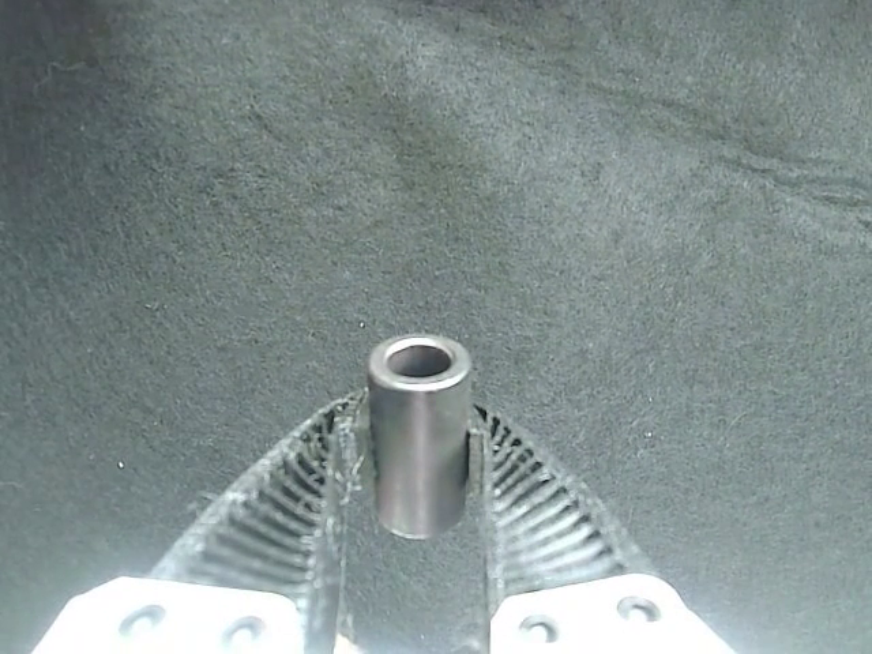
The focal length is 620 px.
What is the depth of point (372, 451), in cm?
12.1
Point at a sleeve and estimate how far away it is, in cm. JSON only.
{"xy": [423, 435], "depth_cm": 11.3}
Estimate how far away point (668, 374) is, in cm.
22.4
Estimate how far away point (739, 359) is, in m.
0.23
